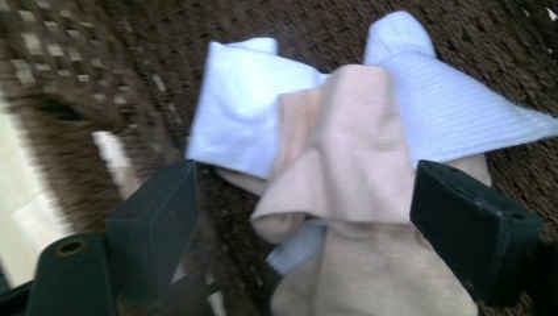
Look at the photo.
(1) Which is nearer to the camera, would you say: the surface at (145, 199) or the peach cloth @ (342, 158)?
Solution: surface at (145, 199)
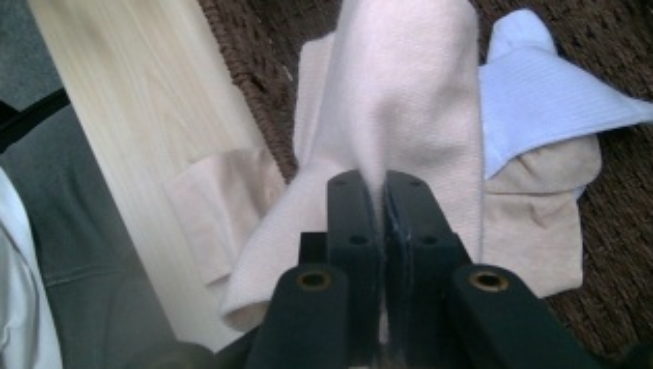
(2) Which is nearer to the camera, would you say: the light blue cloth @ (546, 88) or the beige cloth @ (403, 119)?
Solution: beige cloth
